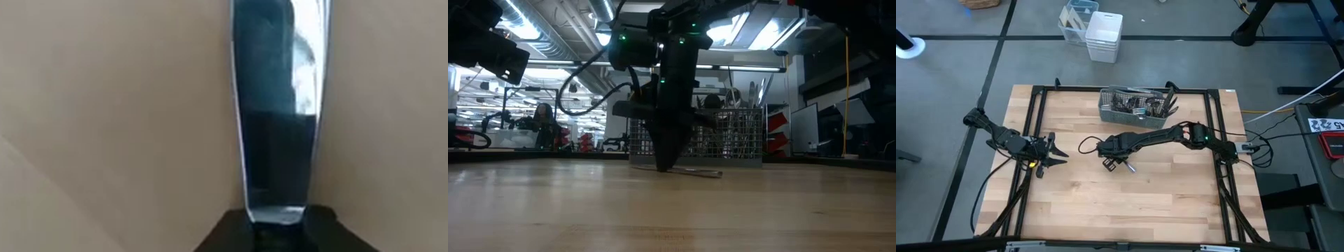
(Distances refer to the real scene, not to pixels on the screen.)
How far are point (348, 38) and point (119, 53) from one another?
0.046 metres

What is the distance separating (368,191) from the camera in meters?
0.108

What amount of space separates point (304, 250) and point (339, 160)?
25mm

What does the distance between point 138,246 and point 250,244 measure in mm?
36

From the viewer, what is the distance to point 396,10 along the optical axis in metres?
0.103

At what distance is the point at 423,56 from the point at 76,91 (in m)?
0.071

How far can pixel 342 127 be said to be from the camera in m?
0.106

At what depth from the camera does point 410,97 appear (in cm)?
10.5

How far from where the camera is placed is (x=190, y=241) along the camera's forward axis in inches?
4.36

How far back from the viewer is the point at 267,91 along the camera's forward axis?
9.9cm

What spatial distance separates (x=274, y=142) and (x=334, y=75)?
1.9cm

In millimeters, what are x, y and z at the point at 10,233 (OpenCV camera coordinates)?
(-46, 23, 111)

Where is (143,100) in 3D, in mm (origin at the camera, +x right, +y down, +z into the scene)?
(-17, -5, 106)

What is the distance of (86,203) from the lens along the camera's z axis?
109 millimetres

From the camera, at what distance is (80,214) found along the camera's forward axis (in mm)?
110

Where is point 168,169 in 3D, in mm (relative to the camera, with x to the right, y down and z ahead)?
(-12, 9, 108)

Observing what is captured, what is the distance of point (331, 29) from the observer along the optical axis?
103mm
